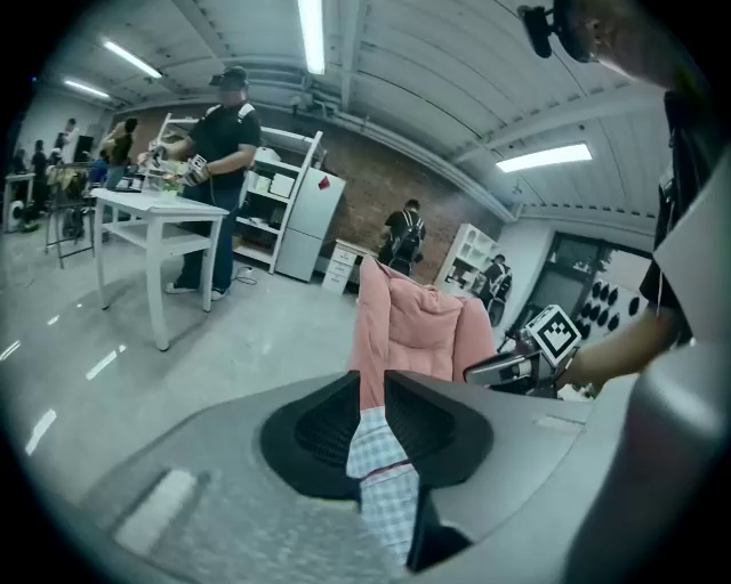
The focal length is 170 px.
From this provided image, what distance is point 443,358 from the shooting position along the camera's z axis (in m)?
0.611

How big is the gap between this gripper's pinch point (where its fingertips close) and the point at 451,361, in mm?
657

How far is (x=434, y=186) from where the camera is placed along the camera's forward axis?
2736 mm

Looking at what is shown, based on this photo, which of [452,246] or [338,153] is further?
[452,246]

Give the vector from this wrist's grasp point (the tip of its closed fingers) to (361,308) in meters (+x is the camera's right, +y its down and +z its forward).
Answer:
(-0.024, 0.003, 0.320)

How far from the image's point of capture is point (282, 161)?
211.9cm

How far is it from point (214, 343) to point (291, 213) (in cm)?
174.8

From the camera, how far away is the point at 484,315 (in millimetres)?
675

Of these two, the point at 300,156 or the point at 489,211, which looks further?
the point at 489,211

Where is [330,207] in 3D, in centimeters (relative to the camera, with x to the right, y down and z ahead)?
(-48.3, -102.7, 208.5)

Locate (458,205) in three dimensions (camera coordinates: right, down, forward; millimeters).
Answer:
(1743, -1552, 2920)

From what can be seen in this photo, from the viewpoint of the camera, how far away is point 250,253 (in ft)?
6.816

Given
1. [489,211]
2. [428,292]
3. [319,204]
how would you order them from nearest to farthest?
[428,292] < [319,204] < [489,211]

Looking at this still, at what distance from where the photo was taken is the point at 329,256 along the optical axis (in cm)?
289.3

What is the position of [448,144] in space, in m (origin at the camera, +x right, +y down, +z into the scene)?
(1.284, -2.280, 2.142)

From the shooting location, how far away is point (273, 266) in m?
2.148

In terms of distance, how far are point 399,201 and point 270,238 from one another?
2.178 meters

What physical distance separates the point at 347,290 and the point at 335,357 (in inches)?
64.69

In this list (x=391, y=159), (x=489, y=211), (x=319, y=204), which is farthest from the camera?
(x=489, y=211)

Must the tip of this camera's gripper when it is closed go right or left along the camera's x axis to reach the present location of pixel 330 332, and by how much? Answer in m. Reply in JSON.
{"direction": "left", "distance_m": 0.366}

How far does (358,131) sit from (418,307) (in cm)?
296.6

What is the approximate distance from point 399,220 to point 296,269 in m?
1.534

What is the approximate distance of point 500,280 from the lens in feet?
8.870

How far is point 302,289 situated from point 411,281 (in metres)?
1.896

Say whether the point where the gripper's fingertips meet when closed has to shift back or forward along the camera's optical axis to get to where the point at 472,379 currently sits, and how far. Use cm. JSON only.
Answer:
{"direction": "forward", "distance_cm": 12.8}

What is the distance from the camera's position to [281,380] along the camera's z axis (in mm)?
902
